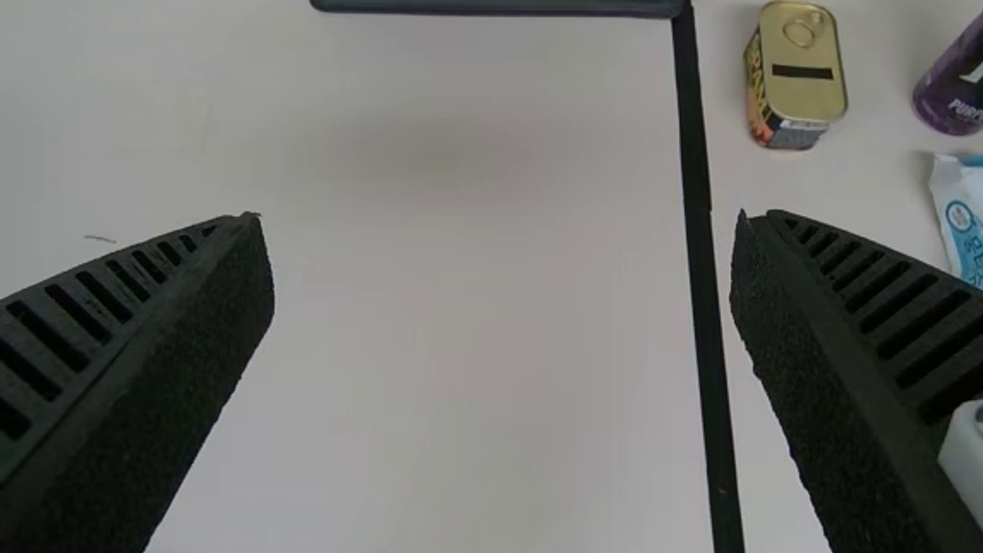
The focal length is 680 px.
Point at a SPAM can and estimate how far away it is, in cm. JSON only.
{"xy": [791, 59], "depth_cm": 47.1}
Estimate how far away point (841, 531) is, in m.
0.075
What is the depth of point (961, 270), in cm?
44.8
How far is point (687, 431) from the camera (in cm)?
41.0
